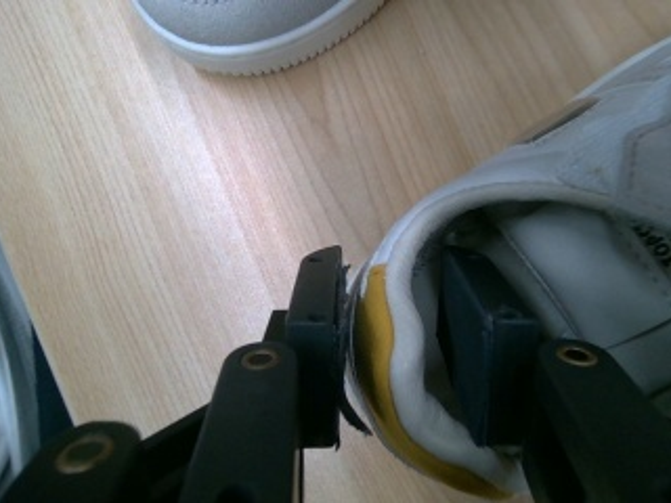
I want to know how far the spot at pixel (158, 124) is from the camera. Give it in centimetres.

Its depth is about 15.6 cm.

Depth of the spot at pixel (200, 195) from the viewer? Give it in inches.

The spot at pixel (200, 195) sits about 6.1 in away.

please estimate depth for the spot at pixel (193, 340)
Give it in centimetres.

It's about 15.4 cm away.

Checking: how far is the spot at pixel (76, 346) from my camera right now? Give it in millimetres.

Close to 160 mm.

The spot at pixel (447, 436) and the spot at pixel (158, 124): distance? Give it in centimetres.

Roughly 13.4 cm.

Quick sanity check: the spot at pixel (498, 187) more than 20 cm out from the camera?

no

